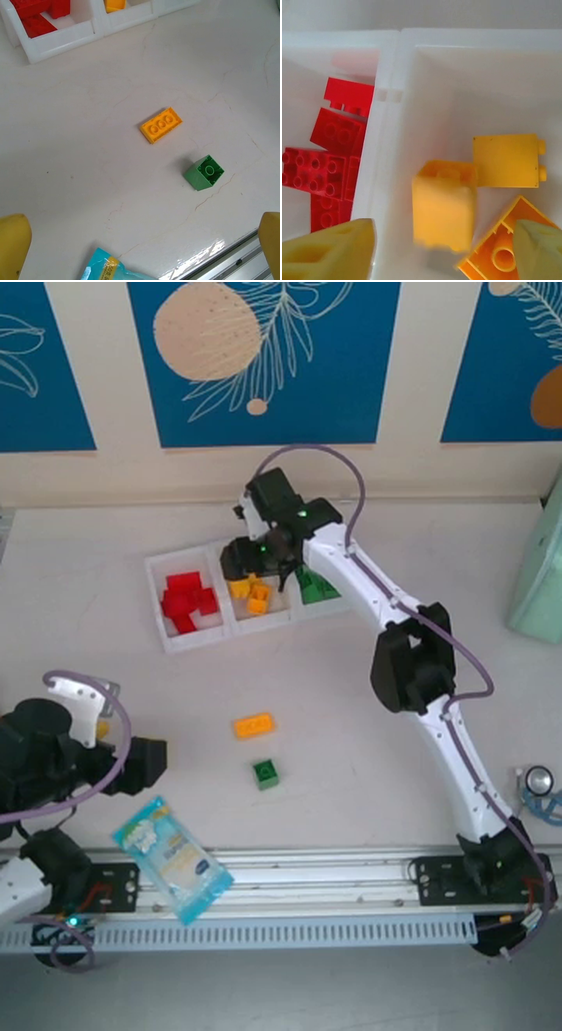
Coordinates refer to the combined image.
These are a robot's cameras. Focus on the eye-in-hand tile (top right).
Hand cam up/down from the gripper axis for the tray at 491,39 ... Up.
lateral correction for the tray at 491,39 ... Right by 2 cm.
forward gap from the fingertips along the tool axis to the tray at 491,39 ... 5 cm.
